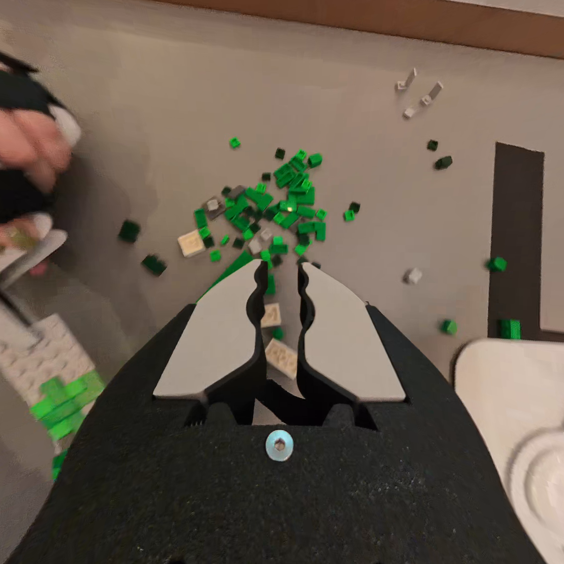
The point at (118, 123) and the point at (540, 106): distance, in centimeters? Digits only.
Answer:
40.5
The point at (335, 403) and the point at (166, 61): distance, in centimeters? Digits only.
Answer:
31.4
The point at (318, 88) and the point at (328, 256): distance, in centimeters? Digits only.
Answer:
16.3
